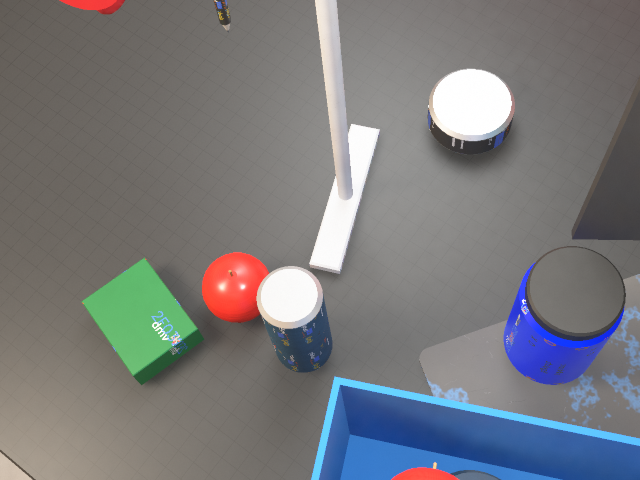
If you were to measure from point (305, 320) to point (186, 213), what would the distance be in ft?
0.813

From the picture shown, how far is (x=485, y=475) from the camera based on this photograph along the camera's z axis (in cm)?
67.1

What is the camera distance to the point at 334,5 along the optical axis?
0.601 metres

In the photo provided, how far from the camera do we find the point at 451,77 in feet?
2.900

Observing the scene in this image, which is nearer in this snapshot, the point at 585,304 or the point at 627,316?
the point at 585,304

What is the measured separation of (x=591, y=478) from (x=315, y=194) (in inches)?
14.50

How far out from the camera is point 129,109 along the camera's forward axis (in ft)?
3.080

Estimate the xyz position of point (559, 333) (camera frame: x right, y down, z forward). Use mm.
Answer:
(182, 71, 666)

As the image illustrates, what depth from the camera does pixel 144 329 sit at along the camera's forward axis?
2.624 ft

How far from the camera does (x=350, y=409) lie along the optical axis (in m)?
0.684

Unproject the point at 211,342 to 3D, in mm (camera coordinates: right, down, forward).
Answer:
(-102, 96, 824)

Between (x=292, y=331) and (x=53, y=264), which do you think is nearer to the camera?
(x=292, y=331)

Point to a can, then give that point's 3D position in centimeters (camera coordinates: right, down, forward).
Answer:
(296, 318), at (-1.8, 6.1, 68.5)

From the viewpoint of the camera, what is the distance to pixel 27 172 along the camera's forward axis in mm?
916

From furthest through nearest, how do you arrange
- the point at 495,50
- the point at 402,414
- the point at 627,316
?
the point at 495,50 → the point at 627,316 → the point at 402,414

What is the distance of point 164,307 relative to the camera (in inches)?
31.78

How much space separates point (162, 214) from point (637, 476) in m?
0.498

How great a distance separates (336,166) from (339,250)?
8.5cm
